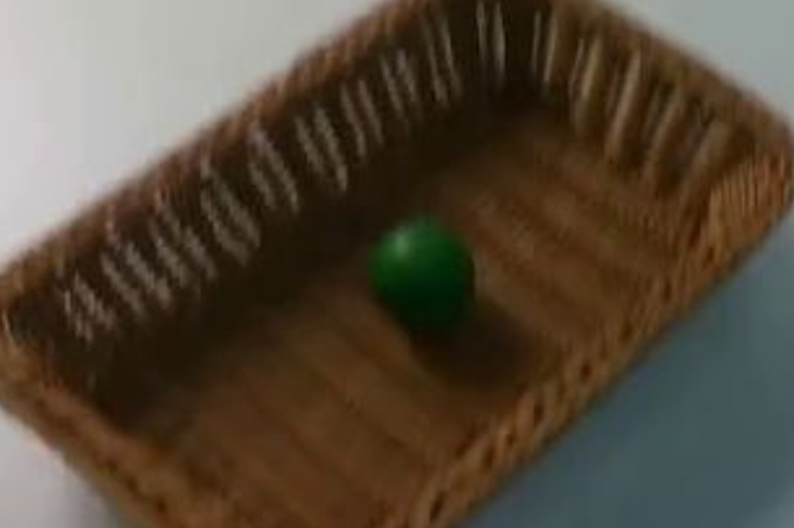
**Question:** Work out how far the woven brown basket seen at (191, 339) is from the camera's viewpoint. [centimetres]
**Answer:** 64.5cm.

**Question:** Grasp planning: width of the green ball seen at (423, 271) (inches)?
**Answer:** 1.8in.

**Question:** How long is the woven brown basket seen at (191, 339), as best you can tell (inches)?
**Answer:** 11.4in.

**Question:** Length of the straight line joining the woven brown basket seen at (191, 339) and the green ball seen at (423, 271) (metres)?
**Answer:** 0.102m.

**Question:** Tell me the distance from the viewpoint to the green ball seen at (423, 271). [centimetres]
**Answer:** 62.5cm.

